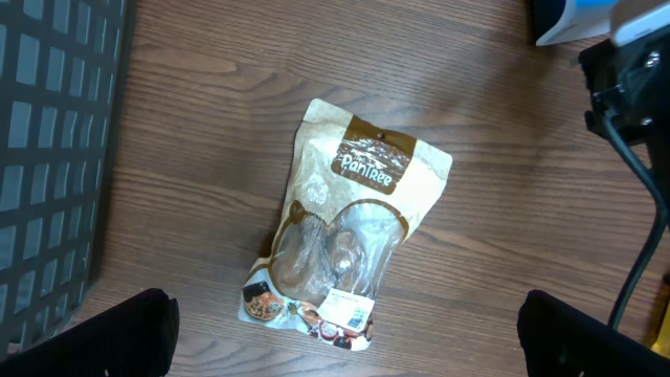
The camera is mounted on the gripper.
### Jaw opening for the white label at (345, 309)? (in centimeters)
4.6

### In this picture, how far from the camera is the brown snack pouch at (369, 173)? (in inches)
13.1

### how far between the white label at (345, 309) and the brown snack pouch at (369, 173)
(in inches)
5.3

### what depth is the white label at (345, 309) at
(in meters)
0.328

